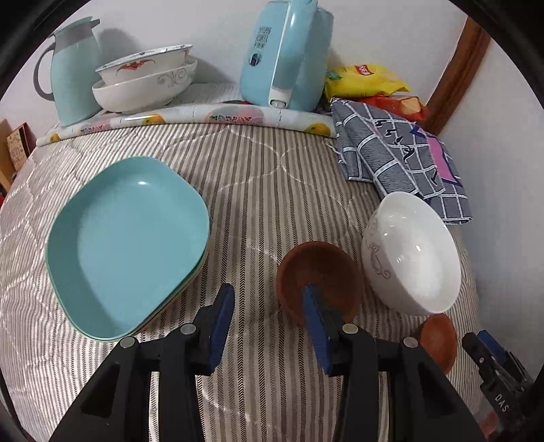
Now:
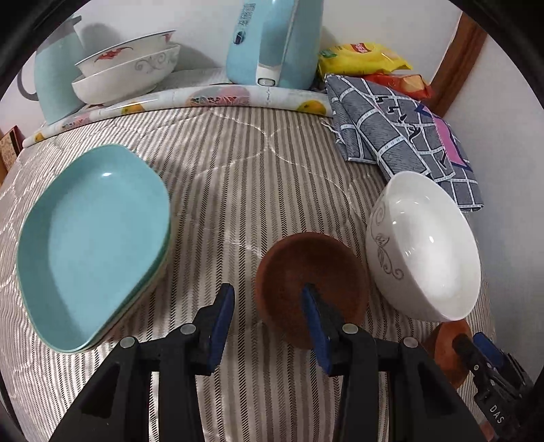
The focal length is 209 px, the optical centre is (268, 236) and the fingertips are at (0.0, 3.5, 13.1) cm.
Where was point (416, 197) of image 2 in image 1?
[405, 213]
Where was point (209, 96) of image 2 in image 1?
[227, 115]
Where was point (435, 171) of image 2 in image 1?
[426, 188]
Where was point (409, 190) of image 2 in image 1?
[399, 208]
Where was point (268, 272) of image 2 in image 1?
[284, 274]
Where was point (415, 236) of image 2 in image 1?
[404, 246]
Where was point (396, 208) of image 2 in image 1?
[388, 222]
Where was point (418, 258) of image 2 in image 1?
[406, 263]
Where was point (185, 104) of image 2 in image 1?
[204, 120]
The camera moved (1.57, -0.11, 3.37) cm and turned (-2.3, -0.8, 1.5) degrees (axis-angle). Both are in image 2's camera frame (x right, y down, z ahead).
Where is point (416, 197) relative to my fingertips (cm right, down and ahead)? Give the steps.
Match in image 1: (405, 213)
Lens distortion: too large to triangulate
Estimated depth ≈ 14.9 cm
Right of the camera ≈ 13.0 cm
Down from the camera ≈ -3.5 cm
From the fingertips = (right, down, depth) − fingertips = (13.0, -3.5, 14.9) − (0.0, 3.5, 13.1) = (13.0, -7.0, 1.8) cm
Between the fingers? no
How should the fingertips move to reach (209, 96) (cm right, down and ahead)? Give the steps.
Match in image 1: (227, 115)
Lens distortion: too large to triangulate
Estimated depth ≈ 21.1 cm
Right of the camera ≈ -7.5 cm
Down from the camera ≈ -17.6 cm
From the fingertips = (right, down, depth) − fingertips = (-7.5, -17.6, 21.1) − (0.0, 3.5, 13.1) = (-7.5, -21.1, 8.0) cm
Between the fingers? no
